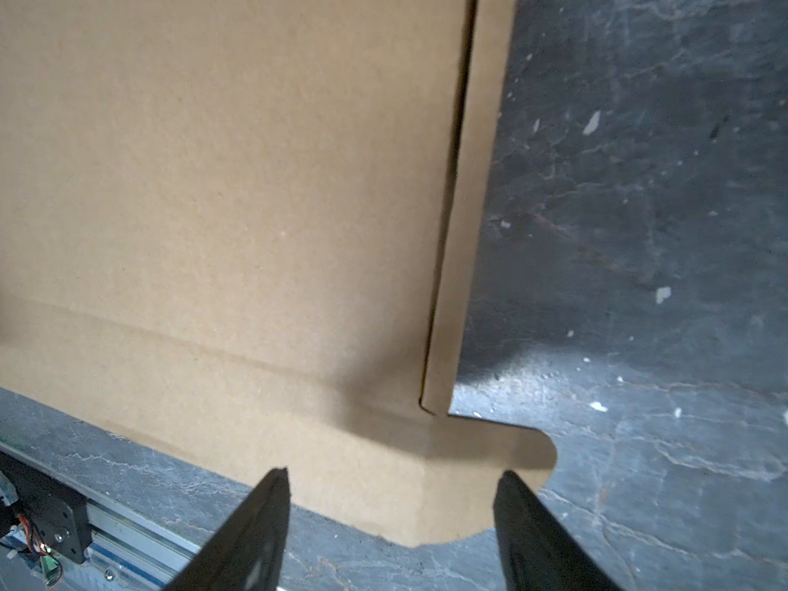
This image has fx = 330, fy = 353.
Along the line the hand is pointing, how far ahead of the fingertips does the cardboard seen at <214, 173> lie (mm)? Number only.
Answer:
47
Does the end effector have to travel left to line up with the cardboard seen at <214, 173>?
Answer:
yes
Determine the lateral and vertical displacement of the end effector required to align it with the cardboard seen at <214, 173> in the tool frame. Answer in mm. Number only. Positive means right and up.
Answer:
[-58, 74]
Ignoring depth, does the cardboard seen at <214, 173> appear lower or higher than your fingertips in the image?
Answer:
higher
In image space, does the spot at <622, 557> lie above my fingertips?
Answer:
no
